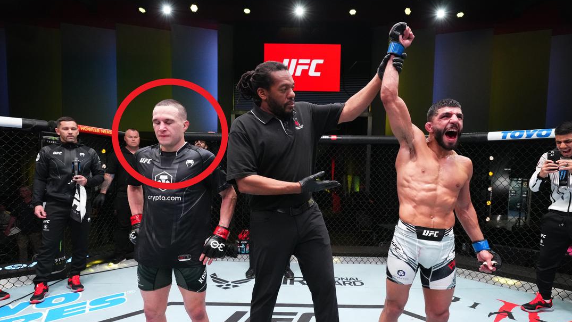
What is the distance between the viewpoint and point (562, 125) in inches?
116

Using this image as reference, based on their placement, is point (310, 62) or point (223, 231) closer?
point (223, 231)

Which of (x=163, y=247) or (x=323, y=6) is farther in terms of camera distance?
(x=323, y=6)

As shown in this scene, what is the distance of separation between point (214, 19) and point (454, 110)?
6482 millimetres

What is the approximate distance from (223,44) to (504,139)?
19.2 feet

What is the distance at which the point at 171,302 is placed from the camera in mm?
3287

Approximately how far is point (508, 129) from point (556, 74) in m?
1.41

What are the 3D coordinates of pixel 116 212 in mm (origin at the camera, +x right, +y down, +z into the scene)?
(-2482, 753, 4819)

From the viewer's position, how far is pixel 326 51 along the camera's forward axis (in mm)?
6883

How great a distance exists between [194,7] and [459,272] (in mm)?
6955

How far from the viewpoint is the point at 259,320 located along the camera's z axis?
5.77 feet

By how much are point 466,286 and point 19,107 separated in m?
8.68

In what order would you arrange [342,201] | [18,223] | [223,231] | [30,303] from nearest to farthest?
[223,231] < [30,303] < [18,223] < [342,201]

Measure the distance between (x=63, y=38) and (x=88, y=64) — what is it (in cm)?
65

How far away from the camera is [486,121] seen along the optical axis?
22.3 ft

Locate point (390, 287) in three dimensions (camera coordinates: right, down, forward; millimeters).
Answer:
(683, 823, 2044)

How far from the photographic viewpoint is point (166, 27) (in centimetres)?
735

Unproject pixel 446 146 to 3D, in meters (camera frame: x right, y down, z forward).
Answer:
(1.05, -0.09, 2.02)

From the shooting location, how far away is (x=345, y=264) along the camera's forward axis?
461 cm

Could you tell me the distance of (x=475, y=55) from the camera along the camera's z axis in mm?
6795

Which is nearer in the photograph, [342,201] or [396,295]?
[396,295]

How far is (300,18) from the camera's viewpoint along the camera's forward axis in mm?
6942

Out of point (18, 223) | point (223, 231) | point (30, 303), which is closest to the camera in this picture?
point (223, 231)
